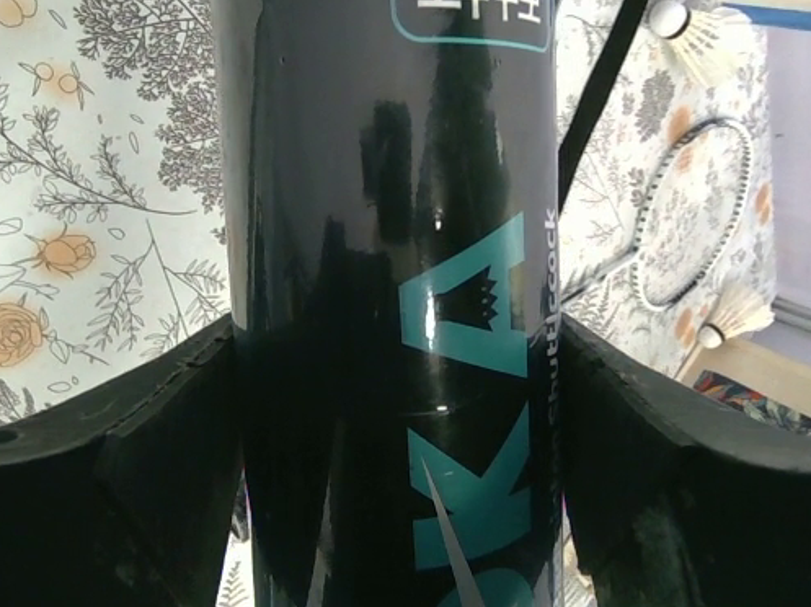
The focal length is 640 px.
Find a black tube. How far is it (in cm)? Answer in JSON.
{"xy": [390, 103], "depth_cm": 9.5}
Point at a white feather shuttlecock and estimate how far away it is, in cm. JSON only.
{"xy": [741, 312], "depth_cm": 80.7}
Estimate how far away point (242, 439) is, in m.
0.126
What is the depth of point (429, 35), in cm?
9.5
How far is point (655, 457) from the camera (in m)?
0.080
